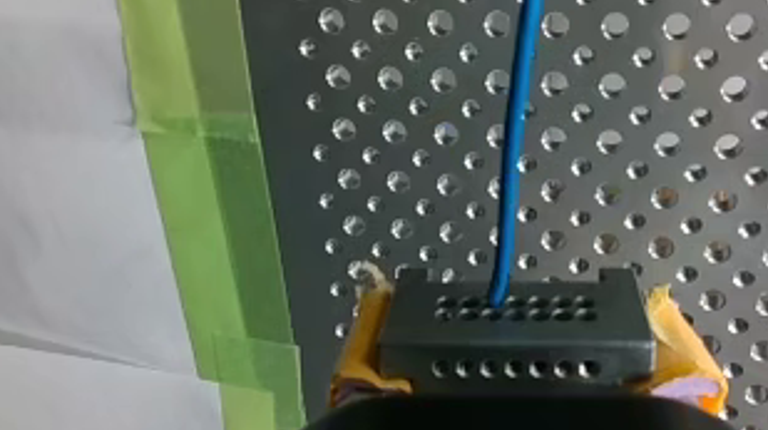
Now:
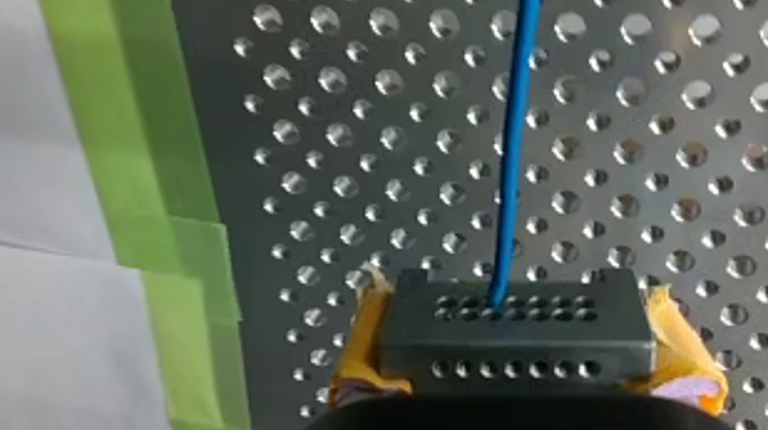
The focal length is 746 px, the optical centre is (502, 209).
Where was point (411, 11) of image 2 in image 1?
[473, 174]
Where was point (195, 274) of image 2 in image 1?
[269, 388]
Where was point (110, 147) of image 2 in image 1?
[200, 279]
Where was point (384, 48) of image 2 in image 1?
[448, 203]
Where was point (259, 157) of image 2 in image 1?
[333, 289]
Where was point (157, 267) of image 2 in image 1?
[234, 380]
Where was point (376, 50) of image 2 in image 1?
[441, 205]
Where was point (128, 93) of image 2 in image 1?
[220, 234]
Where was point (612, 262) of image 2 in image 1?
hidden
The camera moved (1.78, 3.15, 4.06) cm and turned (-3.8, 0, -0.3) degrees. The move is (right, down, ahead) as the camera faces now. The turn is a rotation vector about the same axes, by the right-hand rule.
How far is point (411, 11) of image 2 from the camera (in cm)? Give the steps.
In image 1: (473, 174)
Lens distortion: small
Corrected for the turn = (473, 174) rotated by (3.8, 0, 0.3) degrees = (473, 124)
Parallax in y = 124 - 11 = 113 px
Pixels from centre = 124 - 209 = -85 px
Depth = (focal length * move down - pixels from centre * move ahead) / parallax = (746 * 3.15 - (-85) * 4.06) / 113 = (2349.9 - (-345.1)) / 113 = 2695 / 113 = 23.8 cm
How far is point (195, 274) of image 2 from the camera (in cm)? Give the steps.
In image 1: (269, 388)
Lens distortion: small
Corrected for the turn = (269, 388) rotated by (3.8, 0, 0.3) degrees = (271, 335)
Parallax in x = 271 - 195 = 76 px
Pixels from centre = 271 - 502 = -231 px
Depth = (focal length * move right - pixels from centre * move ahead) / parallax = (746 * 1.78 - (-231) * 4.06) / 76 = (1327.88 - (-937.86)) / 76 = 2265.74 / 76 = 29.8 cm
